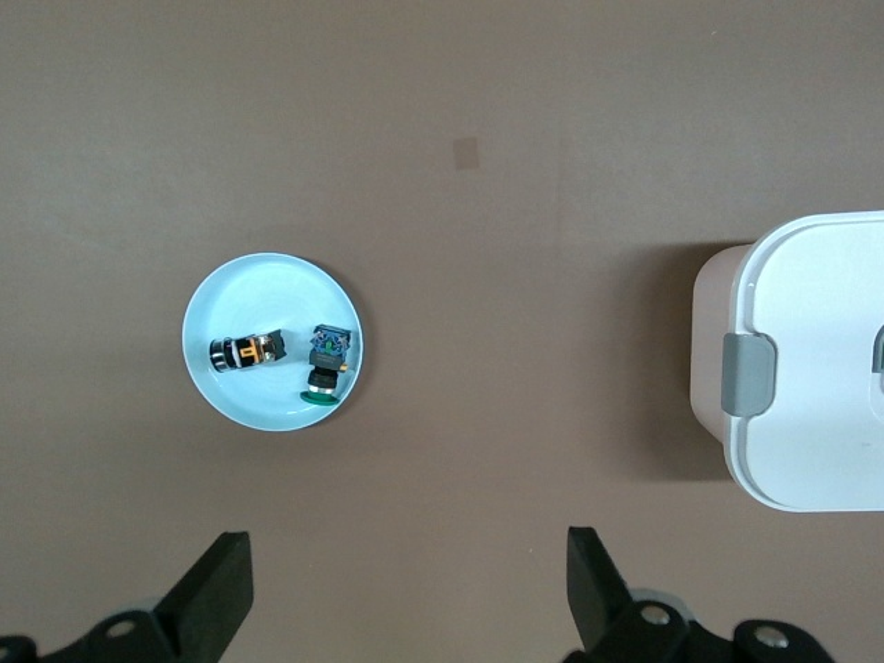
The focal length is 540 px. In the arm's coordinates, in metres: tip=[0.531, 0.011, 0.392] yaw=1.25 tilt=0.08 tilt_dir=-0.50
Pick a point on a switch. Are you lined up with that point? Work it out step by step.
Switch: pixel (247, 352)
Going straight down, the gripper lands at: (441, 332)
Offset right in the picture ≈ -0.191 m
Offset up in the picture ≈ -0.010 m
Picture right, in the arm's axes = (cos(yaw), sin(yaw)) = (cos(1.25), sin(1.25)) = (0.315, 0.949)
Picture up, in the arm's axes = (-sin(yaw), cos(yaw)) = (-0.949, 0.315)
Move = offset right × picture right + offset up × picture up = -0.191 × (0.315, 0.949) + (-0.010) × (-0.949, 0.315) = (-0.051, -0.184) m
New position = tip + move = (0.531, 0.011) + (-0.051, -0.184) = (0.480, -0.173) m
Distance to move = √((-0.051)² + (-0.184)²) = 0.191 m
Lined up (within 0.02 m)? 0.191 ≥ 0.02, so no
